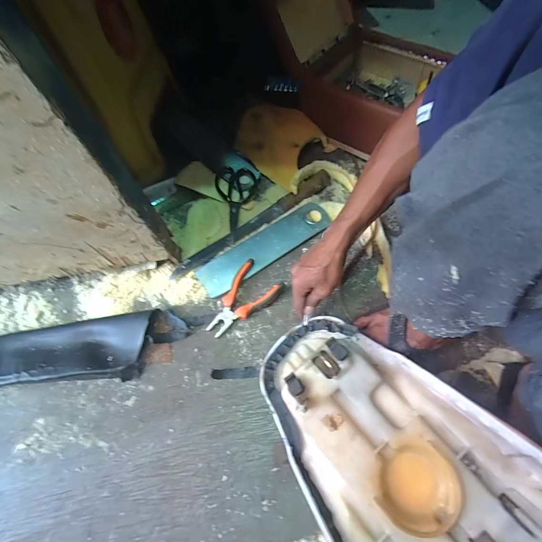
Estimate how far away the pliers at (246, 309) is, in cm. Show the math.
Edge pixels: (206, 330), (283, 284)
Physical size across the line of sight: about 17.2 cm
Size in the image = sqrt((283 - 206)^2 + (330 - 284)^2) = 90 px
Focal length: about 290 px
Depth = focal length * physical size / size in the image = 290 * 17.2 / 90 = 55.4 cm
